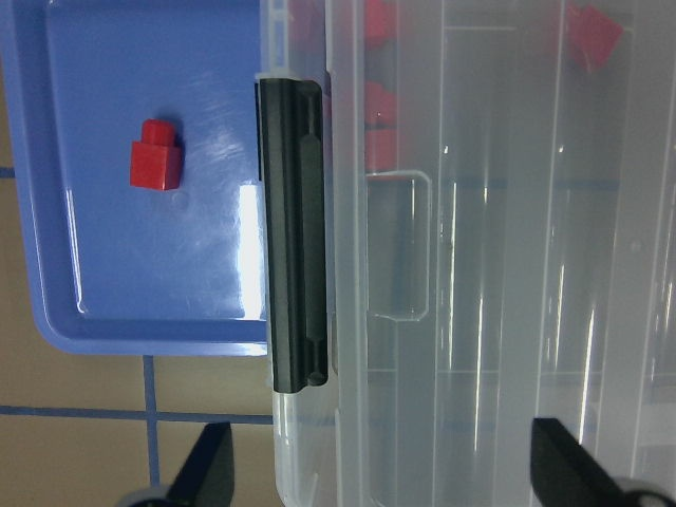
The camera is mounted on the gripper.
quick q: the point at (63, 226) under 100 centimeters from the cam?

yes

quick q: the point at (109, 334) under 20 centimeters from the cam?

no

quick q: the point at (163, 443) under 20 centimeters from the cam?

no

quick q: the point at (314, 375) under 80 centimeters from the cam?

yes

quick q: the point at (133, 482) under 72 centimeters from the cam?

yes

